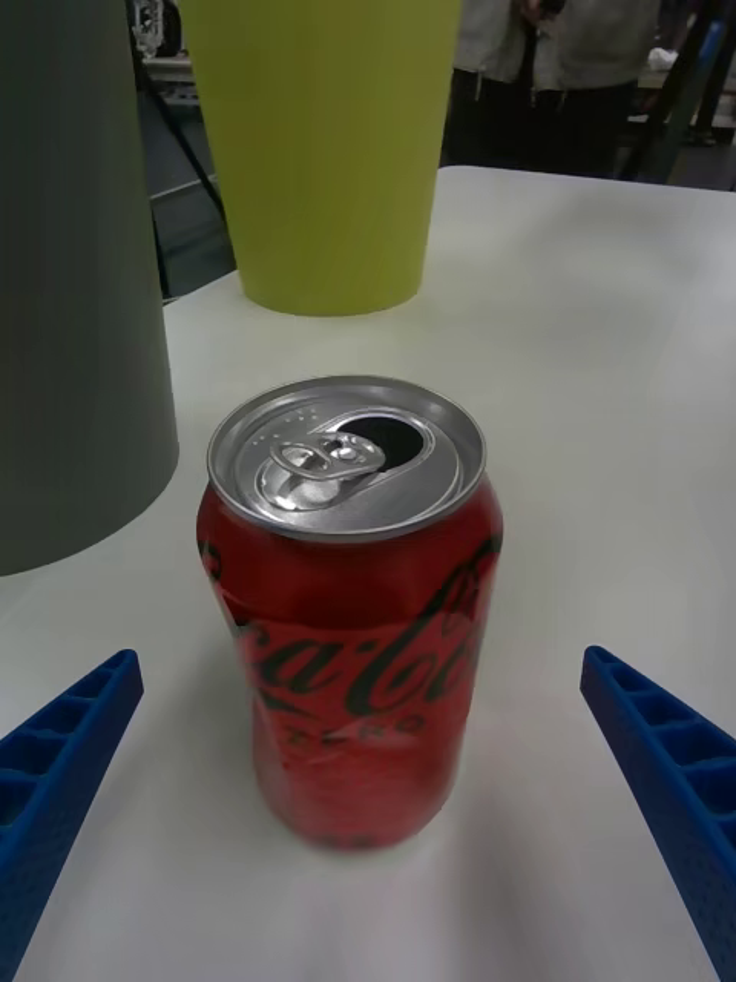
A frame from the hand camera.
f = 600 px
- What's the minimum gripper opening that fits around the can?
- roughly 5.4 centimeters
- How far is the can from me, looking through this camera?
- roughly 10.6 centimeters
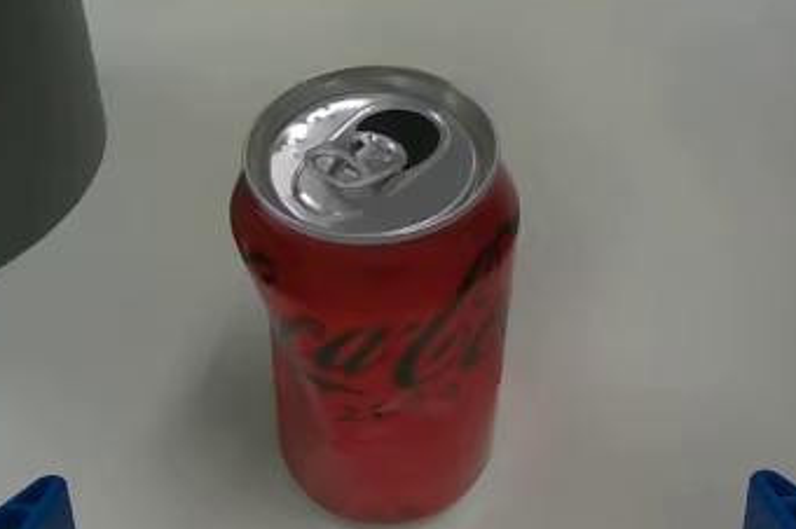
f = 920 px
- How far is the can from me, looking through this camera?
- roughly 18.6 centimeters
